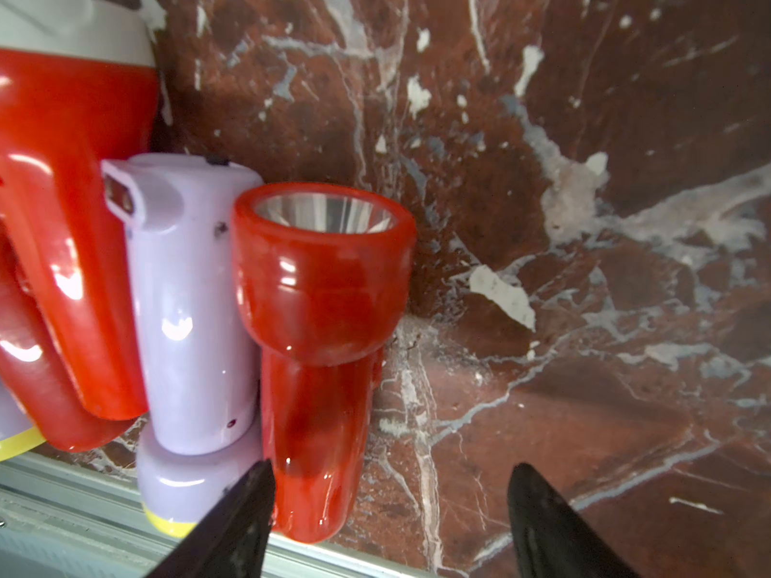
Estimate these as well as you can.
If x-coordinates increased from the right edge toward the left edge, would the outermost red flashlight located at (323, 301) have a lower x-coordinate than the lilac neighbour located at (191, 311)?
Answer:
yes
Would it be a mistake to describe the outermost red flashlight located at (323, 301) as being to the left of the lilac neighbour located at (191, 311) in this photo?
Answer:
yes
